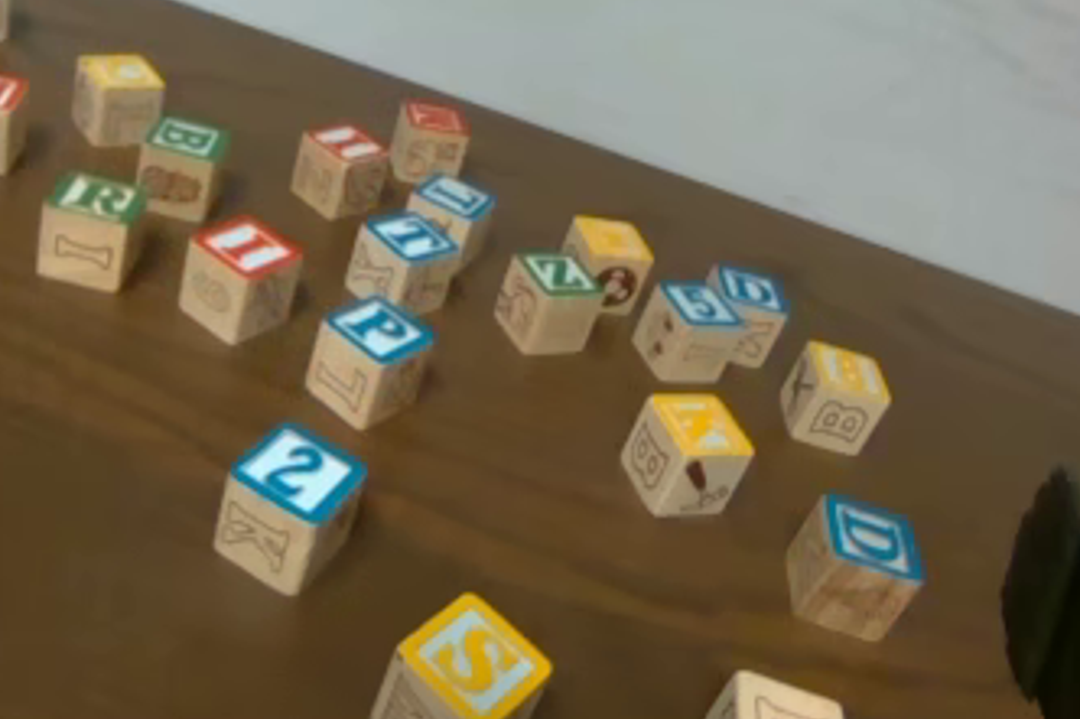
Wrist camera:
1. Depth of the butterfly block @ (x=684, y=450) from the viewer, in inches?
13.9 in from the camera.
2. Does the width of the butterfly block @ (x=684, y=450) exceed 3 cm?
Yes.
